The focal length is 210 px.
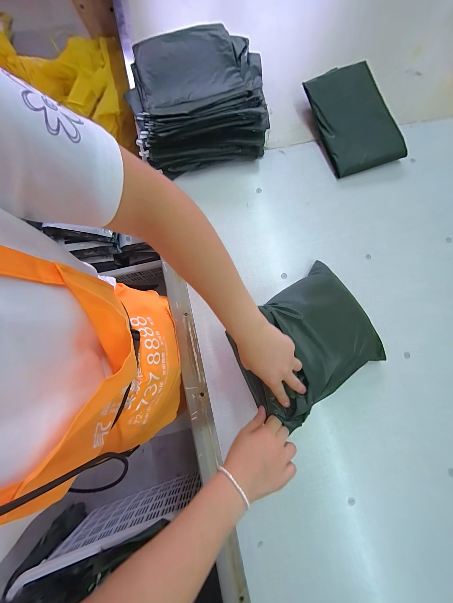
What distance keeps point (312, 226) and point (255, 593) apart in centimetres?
77.0

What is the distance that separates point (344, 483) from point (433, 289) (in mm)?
482

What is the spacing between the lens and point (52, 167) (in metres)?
0.16

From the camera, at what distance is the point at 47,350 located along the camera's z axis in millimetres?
170

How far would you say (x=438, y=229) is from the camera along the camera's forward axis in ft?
1.81

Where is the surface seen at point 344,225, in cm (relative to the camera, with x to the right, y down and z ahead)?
(30.7, -19.8, 55.6)

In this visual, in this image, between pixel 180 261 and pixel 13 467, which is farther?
pixel 180 261

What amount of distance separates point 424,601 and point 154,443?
3.605 ft

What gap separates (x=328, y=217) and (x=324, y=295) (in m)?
0.26

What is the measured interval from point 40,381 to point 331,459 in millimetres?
534

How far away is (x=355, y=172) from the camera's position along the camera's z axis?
57.5cm

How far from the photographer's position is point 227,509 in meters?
0.26

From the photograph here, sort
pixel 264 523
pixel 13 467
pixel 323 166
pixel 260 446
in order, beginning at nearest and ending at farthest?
1. pixel 13 467
2. pixel 260 446
3. pixel 264 523
4. pixel 323 166

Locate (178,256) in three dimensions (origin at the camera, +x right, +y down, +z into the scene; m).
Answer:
(-0.061, -0.057, 0.270)

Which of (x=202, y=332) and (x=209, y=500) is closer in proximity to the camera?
(x=209, y=500)

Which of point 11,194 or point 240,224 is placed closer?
point 11,194

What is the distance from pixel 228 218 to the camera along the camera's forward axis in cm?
53.2

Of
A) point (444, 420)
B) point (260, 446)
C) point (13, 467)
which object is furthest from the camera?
point (444, 420)

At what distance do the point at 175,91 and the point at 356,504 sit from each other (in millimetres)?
1045

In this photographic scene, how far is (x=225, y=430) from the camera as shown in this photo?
0.45 m

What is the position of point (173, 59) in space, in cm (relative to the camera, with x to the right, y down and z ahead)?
(-14.3, -65.3, 57.6)

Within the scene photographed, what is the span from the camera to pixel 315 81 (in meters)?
0.58

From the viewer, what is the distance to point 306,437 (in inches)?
18.03
